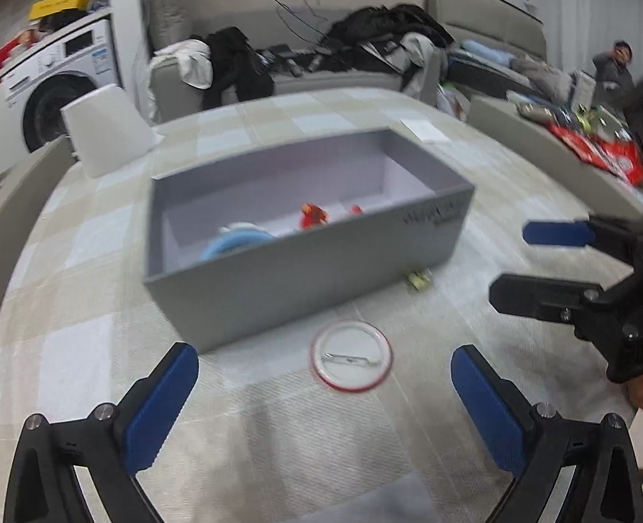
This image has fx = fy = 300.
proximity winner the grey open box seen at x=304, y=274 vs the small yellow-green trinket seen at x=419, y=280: the grey open box
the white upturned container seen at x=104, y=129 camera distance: 296 millimeters
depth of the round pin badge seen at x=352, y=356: 150 millimeters
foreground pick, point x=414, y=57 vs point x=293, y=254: point x=293, y=254
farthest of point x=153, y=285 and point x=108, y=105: point x=108, y=105
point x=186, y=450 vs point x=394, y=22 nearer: point x=186, y=450
